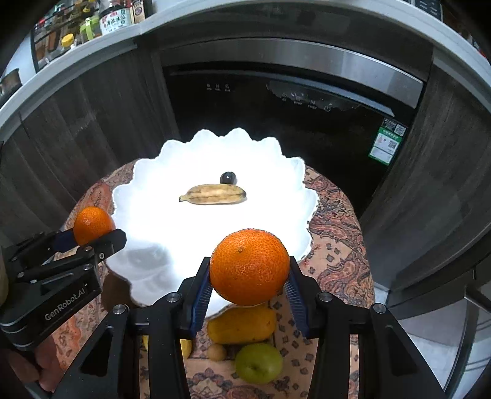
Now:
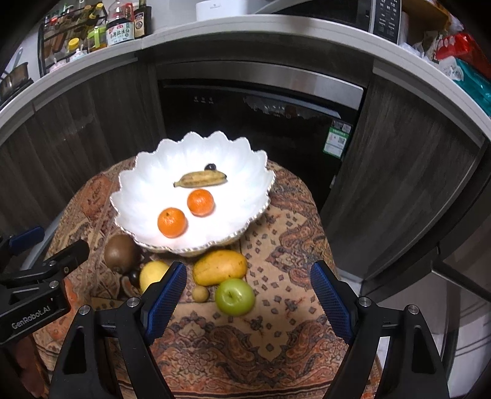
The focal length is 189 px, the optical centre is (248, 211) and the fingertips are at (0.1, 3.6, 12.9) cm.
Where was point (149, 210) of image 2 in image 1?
[149, 235]
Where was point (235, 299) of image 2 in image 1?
[259, 372]
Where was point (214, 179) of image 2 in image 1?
[228, 195]
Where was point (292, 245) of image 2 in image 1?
[333, 289]
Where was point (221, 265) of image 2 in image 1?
[242, 327]
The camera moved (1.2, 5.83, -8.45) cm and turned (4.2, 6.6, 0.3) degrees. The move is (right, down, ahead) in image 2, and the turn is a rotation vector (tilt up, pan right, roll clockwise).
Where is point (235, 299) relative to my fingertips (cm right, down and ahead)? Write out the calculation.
In image 1: (259, 372)
Lens distortion: too large to triangulate
Depth by eye ~ 20.4 cm
Right of the camera ~ -1.5 cm
Down from the camera ~ 10.3 cm
From the fingertips = (right, down, depth) - fingertips = (-1.5, 10.3, 20.4) - (0.1, 3.6, 12.9) = (-1.6, 6.7, 7.5) cm
Would closing now pinch that exact spot? no
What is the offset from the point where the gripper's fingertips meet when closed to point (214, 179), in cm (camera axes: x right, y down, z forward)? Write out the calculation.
In image 1: (228, 195)
Lens distortion: small
Without the rotation = (228, 195) rotated by (-4.2, -6.6, -0.3) degrees = (206, 209)
Disparity in y = 209 - 179 = 30 px
Pixels from centre = 209 - 211 = -2 px
Depth = (focal length * move down - pixels from centre * move ahead) / disparity = (189 * 5.83 - (-2) * (-8.45)) / 30 = (1101.87 - 16.9) / 30 = 1084.97 / 30 = 36.2 cm
Right of the camera = (x - centre x) * depth / focal length = (214 - 248) * 36.2 / 189 = -6.5 cm
Down from the camera = (y - centre y) * depth / focal length = (179 - 211) * 36.2 / 189 = -6.1 cm
From the fingertips = (right, down, depth) - fingertips = (-6.5, -6.1, 36.2) - (0.1, 3.6, 12.9) = (-6.6, -9.7, 23.3) cm
Would closing now pinch that exact spot? no
